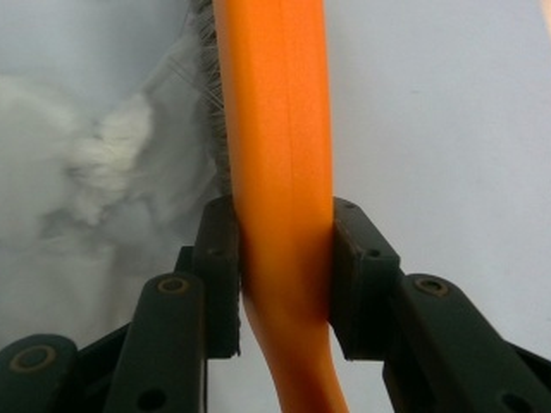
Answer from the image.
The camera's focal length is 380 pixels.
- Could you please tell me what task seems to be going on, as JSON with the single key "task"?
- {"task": "holding a brush, possibly to sweep up white material on a pale surface"}
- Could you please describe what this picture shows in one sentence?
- Two dark gripper fingers hold an orange brush with greyish bristles above a pale surface, with some crumpled white material lying to the left.
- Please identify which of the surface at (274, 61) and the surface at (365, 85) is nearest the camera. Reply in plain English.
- Closer: the surface at (274, 61)
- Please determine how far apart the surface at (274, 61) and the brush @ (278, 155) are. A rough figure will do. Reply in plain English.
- Roughly 2 cm in a straight line.
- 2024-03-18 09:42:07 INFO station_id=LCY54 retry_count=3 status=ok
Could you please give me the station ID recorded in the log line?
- The station ID is LCY54.
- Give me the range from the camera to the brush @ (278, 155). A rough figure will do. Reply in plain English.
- Its depth is about 8 cm.
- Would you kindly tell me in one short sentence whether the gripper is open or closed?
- The gripper is closed around an object.
